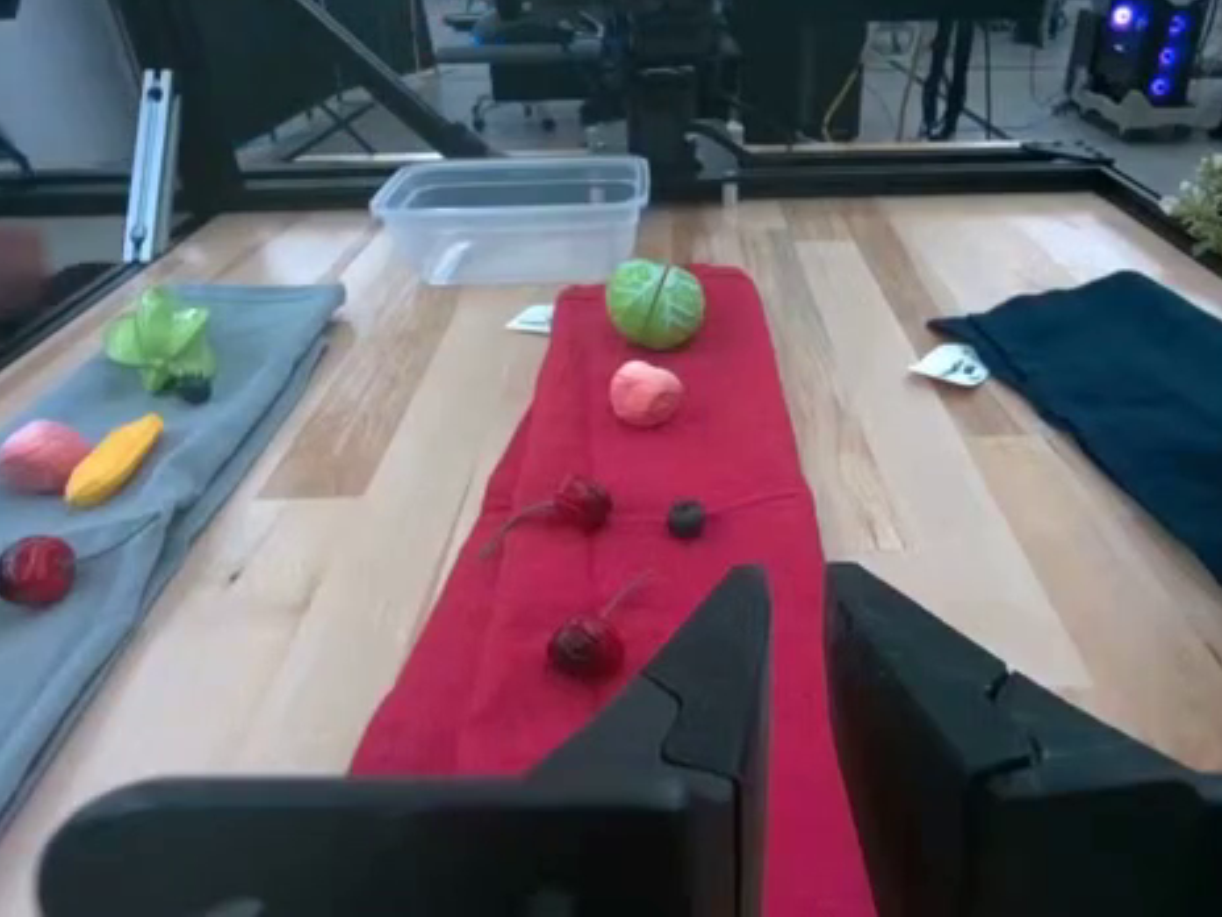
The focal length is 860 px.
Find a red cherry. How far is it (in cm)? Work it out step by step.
Position in the image: (35, 565)
Edges: (34, 538), (34, 607)
Size in the image = 607 − 538 = 69 px
Real size ≈ 2.4 cm
Distance from the camera = focal length × real size ÷ size in the image = 860 × 2.4 ÷ 69 = 29.9 cm
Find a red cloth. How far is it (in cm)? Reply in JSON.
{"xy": [480, 710], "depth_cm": 25.0}
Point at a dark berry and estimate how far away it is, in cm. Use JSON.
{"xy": [686, 523], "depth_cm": 32.1}
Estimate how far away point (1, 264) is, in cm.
58.8
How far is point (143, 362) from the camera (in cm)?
41.0
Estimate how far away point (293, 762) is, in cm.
24.6
